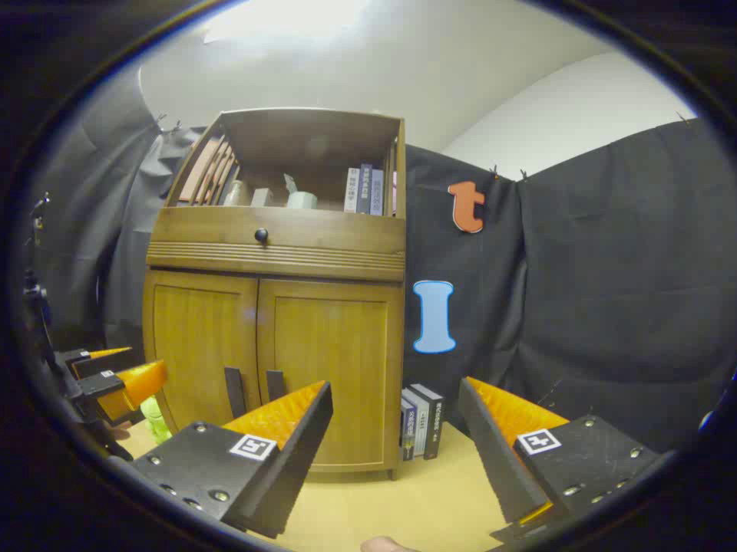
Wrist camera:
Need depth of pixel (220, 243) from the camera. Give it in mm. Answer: 425mm
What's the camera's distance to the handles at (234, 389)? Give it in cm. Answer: 35.7cm
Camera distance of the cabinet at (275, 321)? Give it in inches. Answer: 17.2in
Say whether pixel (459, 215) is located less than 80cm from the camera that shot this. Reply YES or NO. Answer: NO
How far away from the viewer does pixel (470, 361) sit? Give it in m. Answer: 0.906m
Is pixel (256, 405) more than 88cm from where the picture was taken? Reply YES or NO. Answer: NO
